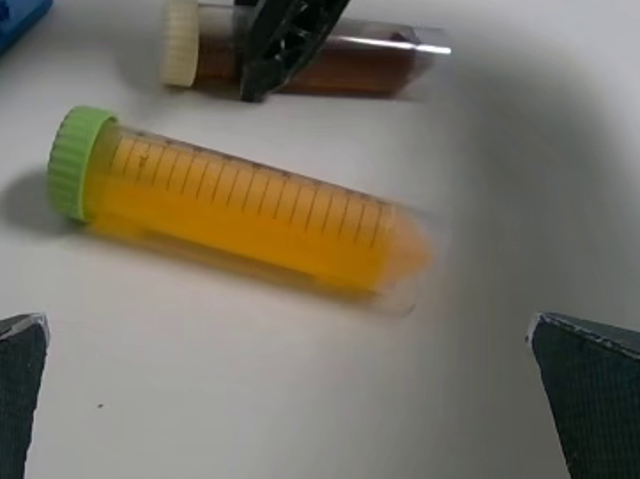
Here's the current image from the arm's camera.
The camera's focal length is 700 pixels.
### What depth would a depth sensor at the camera report for the yellow tube seen at (246, 212)?
1. 1689mm
2. 198mm
3. 826mm
4. 404mm
2. 198mm

### What depth would a depth sensor at the camera report for pixel (432, 136)?
1. 1206mm
2. 285mm
3. 586mm
4. 2481mm
2. 285mm

### What depth would a depth sensor at the camera report for pixel (4, 188)?
1. 380mm
2. 213mm
2. 213mm

### What depth would a depth sensor at the camera report for pixel (278, 34)?
1. 462mm
2. 834mm
3. 256mm
3. 256mm

### What depth would a depth sensor at the camera report for pixel (409, 343)?
1. 46mm
2. 96mm
3. 201mm
4. 22mm
3. 201mm

### What depth would a depth sensor at the camera report for pixel (163, 198)?
1. 398mm
2. 197mm
2. 197mm

### Tell me the distance between the camera and pixel (294, 426).
1. 337mm
2. 171mm
3. 87mm
2. 171mm

